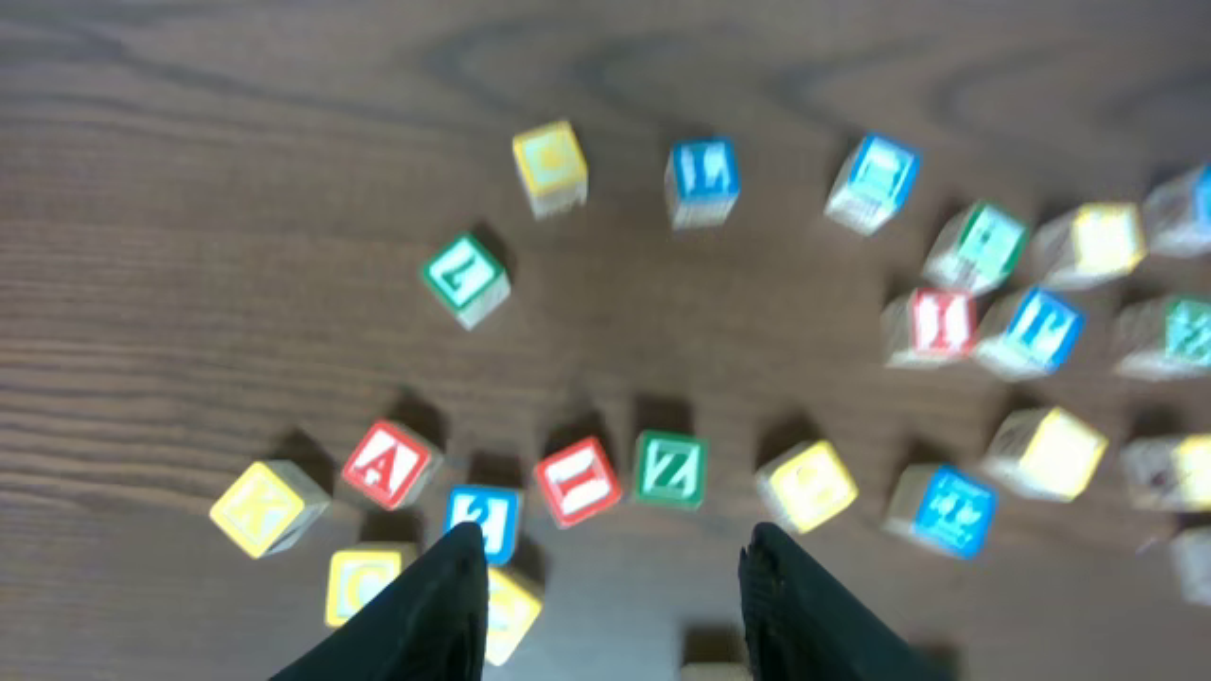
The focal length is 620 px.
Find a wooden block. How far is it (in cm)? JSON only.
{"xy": [549, 157], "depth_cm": 30.2}
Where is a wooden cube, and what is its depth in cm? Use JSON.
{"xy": [1045, 451], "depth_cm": 28.5}
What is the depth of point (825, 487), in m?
0.279
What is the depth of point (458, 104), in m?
0.339
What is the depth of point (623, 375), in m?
0.313
